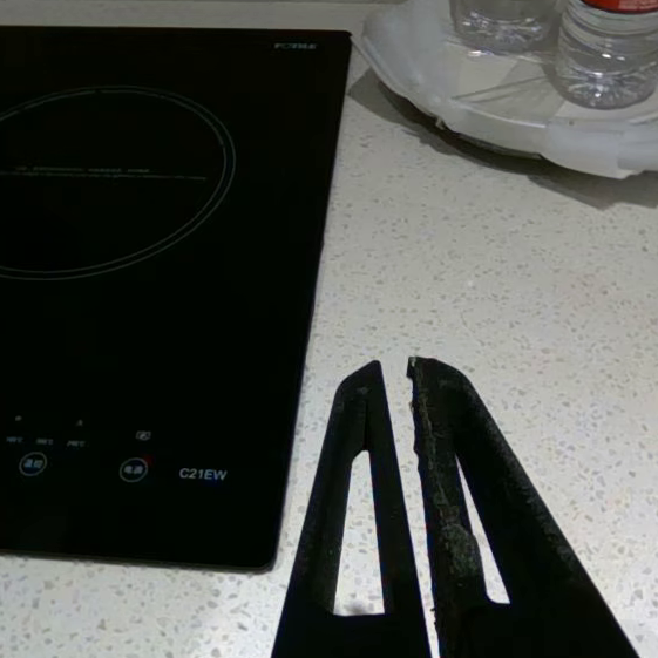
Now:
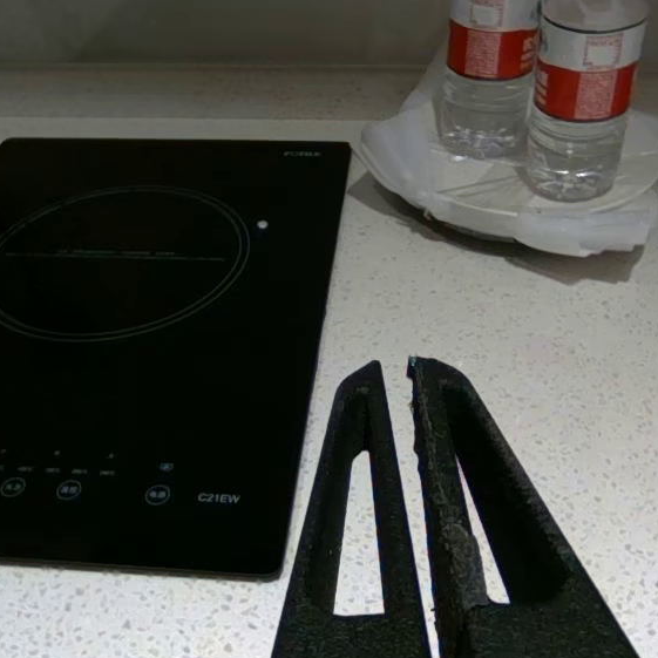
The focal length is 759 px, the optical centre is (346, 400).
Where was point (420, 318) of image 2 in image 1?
[431, 250]
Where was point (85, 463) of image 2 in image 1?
[50, 432]
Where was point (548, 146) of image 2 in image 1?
[583, 41]
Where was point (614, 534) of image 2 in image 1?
[650, 516]
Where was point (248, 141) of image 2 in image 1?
[232, 29]
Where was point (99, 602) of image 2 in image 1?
[70, 597]
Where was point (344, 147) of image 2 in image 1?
[343, 38]
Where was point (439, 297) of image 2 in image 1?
[453, 225]
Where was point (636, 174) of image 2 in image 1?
out of view
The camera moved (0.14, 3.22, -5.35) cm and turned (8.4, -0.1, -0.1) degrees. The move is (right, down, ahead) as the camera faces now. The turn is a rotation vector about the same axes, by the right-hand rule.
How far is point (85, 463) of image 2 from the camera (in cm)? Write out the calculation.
Same point in image 1: (50, 432)
Lens distortion: small
Corrected for the turn = (50, 432) rotated by (-8.4, 0.1, 0.1) degrees = (46, 544)
Disparity in y = 544 - 463 = 81 px
Pixels from centre = 544 - 400 = 144 px
Depth = (focal length * move down - pixels from centre * move ahead) / disparity = (759 * 3.22 - 144 * (-5.35)) / 81 = (2443.98 - (-770.4)) / 81 = 3214.38 / 81 = 39.7 cm
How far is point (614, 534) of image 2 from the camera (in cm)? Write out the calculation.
Same point in image 1: (650, 516)
Lens distortion: small
Corrected for the turn = (650, 516) rotated by (-8.4, 0.1, 0.1) degrees = (662, 634)
Disparity in y = 634 - 534 = 100 px
Pixels from centre = 634 - 400 = 234 px
Depth = (focal length * move down - pixels from centre * move ahead) / disparity = (759 * 3.22 - 234 * (-5.35)) / 100 = (2443.98 - (-1251.9)) / 100 = 3695.88 / 100 = 37.0 cm
